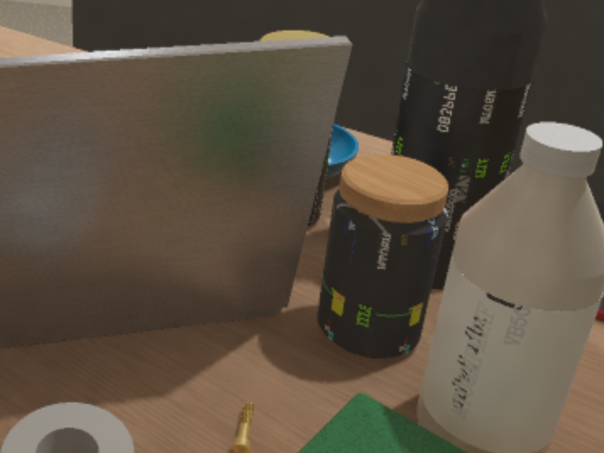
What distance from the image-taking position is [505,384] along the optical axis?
15.90 inches

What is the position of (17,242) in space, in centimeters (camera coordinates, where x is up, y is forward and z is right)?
(-1.0, 39.5, -15.6)

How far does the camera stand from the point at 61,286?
430 millimetres

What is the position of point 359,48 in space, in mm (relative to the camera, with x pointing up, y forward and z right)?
(243, 1045, 74)

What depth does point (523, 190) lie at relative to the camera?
37.5cm

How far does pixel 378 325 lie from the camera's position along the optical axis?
476 mm

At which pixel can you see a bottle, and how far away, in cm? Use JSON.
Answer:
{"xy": [518, 305], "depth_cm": 38.0}

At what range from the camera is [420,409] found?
45.5 cm

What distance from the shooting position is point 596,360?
0.53m

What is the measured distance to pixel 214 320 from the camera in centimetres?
49.9

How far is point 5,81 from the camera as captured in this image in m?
0.33

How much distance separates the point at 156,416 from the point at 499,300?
0.624 feet

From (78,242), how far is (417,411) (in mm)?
214
